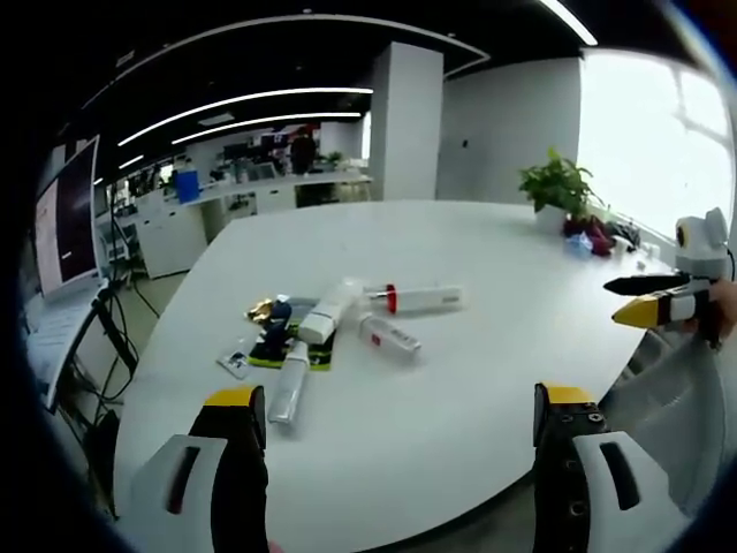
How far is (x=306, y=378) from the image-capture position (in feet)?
0.867

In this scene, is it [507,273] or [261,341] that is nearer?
[261,341]

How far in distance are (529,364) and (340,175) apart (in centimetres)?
284.6

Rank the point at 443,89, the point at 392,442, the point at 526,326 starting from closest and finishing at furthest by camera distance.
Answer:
the point at 392,442 < the point at 526,326 < the point at 443,89

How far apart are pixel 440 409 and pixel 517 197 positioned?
2832 millimetres

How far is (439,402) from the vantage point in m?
0.244

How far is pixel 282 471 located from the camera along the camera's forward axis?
15.9 cm

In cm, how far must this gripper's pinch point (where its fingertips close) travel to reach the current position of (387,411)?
13.8

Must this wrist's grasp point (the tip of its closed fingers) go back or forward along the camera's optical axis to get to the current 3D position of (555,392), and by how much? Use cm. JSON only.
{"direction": "back", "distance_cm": 3.9}

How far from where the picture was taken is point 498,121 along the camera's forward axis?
7.559ft

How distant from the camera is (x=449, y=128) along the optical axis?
3027 millimetres

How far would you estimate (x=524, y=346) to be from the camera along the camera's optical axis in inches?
12.62

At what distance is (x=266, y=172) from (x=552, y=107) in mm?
3736

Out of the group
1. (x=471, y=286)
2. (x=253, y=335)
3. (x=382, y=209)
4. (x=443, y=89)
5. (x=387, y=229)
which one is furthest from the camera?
(x=443, y=89)

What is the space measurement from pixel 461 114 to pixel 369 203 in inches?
110.74

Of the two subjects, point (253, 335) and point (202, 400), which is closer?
point (202, 400)

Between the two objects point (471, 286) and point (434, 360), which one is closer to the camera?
point (434, 360)

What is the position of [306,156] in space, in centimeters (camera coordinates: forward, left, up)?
(350.4, 143.7, 213.8)

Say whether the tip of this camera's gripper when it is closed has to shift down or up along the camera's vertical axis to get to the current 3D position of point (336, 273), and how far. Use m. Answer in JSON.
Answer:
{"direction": "up", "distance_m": 0.072}

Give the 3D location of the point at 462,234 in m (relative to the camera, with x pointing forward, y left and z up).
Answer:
(0.764, -0.227, 0.161)

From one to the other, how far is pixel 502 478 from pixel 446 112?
4.032 m

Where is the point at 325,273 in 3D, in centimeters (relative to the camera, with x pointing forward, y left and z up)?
(49.5, 14.0, 2.1)

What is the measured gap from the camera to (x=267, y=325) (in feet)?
1.098

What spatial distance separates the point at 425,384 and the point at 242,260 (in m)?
0.534

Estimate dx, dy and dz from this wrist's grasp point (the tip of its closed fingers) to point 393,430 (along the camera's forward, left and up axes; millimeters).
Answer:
(89, -3, -96)

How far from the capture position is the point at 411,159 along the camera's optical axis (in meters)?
2.627

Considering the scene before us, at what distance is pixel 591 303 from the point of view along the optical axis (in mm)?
421
